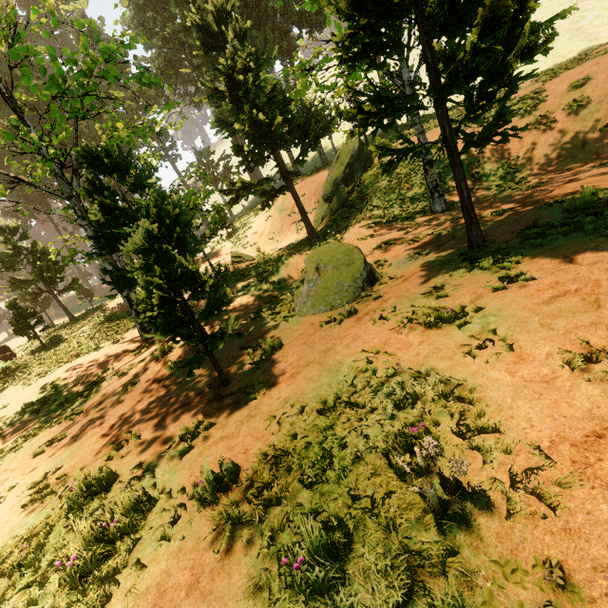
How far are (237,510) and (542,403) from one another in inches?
140

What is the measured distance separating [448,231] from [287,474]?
9.45 metres

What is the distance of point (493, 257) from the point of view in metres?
7.18

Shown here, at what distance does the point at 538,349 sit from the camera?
4.01 m

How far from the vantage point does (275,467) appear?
3.79m

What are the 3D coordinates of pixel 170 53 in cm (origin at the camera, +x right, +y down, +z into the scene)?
(-1513, -2838, 3447)

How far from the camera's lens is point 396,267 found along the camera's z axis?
947cm

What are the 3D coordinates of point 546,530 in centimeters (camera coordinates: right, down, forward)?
(185, 173, 232)

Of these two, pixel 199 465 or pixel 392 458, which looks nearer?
pixel 392 458

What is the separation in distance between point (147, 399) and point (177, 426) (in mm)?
2584

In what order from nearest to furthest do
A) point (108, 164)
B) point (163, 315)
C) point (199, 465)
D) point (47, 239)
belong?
point (199, 465), point (163, 315), point (108, 164), point (47, 239)

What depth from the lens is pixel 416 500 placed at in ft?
9.37

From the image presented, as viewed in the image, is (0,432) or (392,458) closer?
(392,458)

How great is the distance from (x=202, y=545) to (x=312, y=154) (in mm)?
54020

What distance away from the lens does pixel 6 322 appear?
5484 cm

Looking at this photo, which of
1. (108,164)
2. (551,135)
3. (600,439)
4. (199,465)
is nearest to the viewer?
(600,439)

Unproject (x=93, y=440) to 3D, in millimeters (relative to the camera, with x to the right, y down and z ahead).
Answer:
(-4856, 3146, 7016)

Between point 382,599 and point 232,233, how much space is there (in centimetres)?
3310

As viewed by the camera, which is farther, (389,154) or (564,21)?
(564,21)

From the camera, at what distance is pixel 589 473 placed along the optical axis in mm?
2541

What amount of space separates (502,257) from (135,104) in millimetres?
45173

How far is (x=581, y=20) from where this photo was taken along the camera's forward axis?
31.6 m

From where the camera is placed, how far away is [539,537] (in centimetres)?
231
